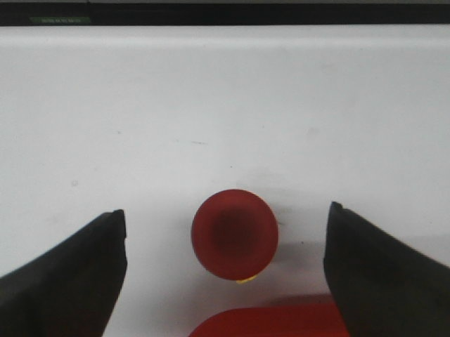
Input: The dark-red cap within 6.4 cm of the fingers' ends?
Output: Yes
